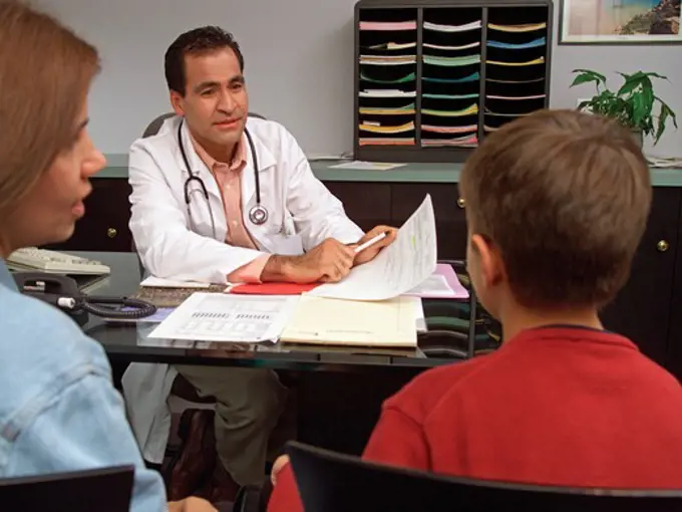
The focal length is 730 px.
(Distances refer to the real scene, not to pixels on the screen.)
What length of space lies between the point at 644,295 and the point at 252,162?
1540 mm

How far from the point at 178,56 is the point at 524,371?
1.51 metres

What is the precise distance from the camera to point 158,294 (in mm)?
1397

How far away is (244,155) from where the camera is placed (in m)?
2.01

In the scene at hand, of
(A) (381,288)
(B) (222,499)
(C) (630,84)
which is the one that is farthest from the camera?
(C) (630,84)

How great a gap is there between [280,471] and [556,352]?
1.19 feet

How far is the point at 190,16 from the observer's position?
3027 mm

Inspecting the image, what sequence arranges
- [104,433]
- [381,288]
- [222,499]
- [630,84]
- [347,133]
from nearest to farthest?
[104,433], [381,288], [222,499], [630,84], [347,133]

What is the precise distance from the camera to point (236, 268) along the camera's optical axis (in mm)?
1503

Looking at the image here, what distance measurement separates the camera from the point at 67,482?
19.5 inches

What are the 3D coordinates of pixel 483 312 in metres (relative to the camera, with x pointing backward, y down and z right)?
(-1.29, 0.10, 0.25)

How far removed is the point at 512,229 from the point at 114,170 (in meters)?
2.31

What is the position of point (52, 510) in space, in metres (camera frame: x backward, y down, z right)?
(-0.52, 0.18, -0.20)

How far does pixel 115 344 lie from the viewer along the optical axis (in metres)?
1.10

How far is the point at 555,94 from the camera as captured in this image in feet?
9.66

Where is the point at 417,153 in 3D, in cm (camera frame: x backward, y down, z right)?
(-283, -40, 30)

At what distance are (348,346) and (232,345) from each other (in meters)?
0.18

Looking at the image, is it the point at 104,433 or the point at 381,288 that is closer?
the point at 104,433

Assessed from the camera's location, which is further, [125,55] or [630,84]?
[125,55]

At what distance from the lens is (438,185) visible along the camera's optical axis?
2.63 m

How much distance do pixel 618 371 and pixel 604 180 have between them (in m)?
0.19

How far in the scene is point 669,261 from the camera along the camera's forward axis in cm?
261

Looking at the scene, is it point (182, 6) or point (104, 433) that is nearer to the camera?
point (104, 433)
